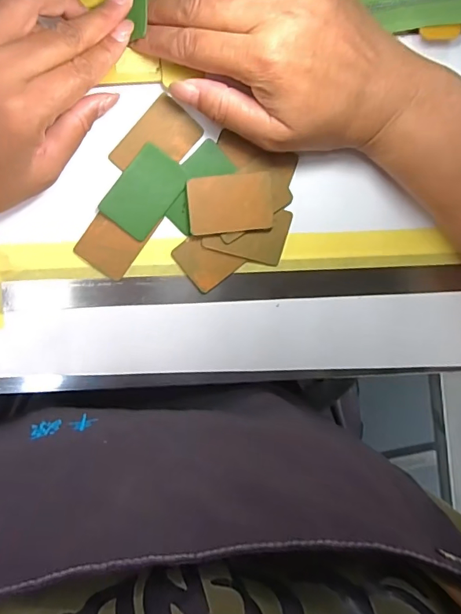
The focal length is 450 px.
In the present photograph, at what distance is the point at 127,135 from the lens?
0.251 m

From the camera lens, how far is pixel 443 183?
260 mm

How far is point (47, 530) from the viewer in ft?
0.648

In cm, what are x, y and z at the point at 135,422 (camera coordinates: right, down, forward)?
(-5.8, 6.4, 26.4)

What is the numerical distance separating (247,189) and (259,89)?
0.199 ft

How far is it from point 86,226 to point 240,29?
0.455 feet

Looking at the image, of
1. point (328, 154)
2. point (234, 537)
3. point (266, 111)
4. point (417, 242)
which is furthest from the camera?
point (417, 242)

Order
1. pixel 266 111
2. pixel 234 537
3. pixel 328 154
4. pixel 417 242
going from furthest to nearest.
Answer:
1. pixel 417 242
2. pixel 328 154
3. pixel 266 111
4. pixel 234 537

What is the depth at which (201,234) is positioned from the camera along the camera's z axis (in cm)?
27.2

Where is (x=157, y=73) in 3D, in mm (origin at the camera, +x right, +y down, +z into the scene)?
(-43, -137, 242)

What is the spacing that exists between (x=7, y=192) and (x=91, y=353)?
4.71 inches

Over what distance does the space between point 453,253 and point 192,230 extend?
0.171 m

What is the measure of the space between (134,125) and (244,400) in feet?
0.608

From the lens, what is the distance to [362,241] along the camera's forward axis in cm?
30.3

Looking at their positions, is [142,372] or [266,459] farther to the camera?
[142,372]

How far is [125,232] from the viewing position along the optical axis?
265 millimetres

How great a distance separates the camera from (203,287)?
28.5 centimetres

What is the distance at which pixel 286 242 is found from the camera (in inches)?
11.59

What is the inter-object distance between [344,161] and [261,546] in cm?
21.5

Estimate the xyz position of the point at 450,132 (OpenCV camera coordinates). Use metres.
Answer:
(0.110, -0.093, 0.245)

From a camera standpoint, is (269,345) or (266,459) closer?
(266,459)

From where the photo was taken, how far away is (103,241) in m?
0.262

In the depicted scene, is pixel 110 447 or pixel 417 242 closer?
pixel 110 447
